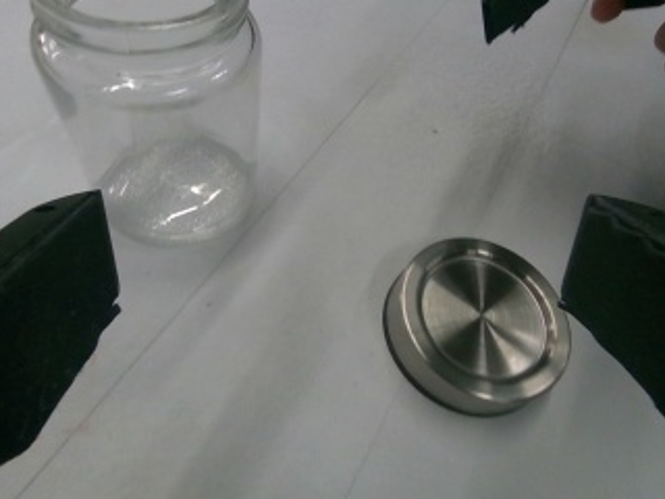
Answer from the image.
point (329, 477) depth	16 cm
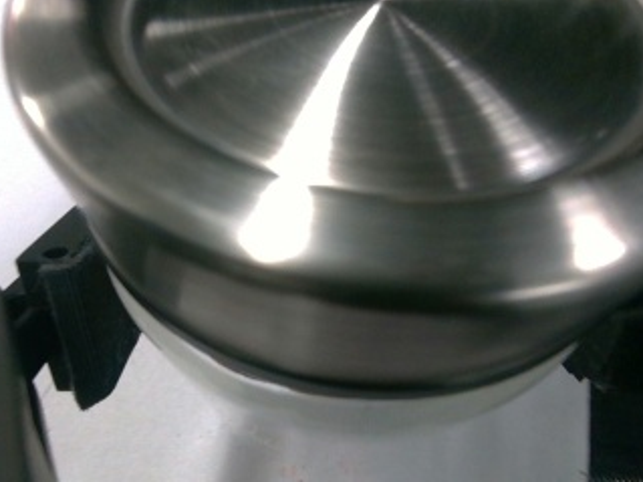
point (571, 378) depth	19 cm
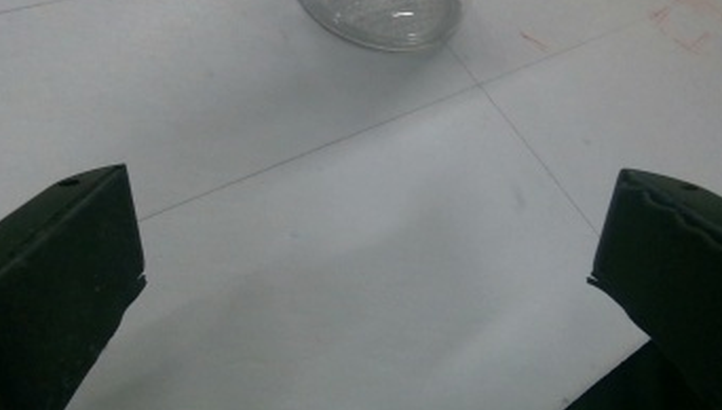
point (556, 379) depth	13 cm
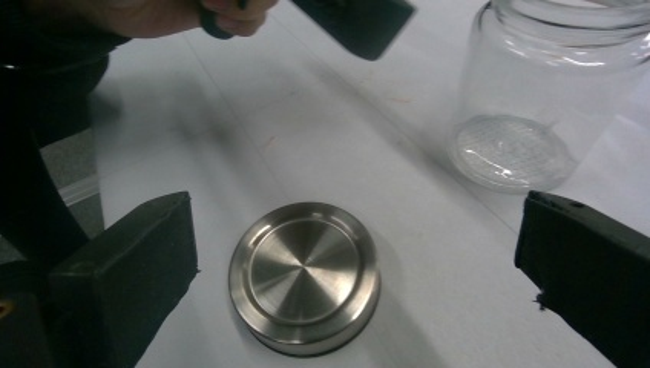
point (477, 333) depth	15 cm
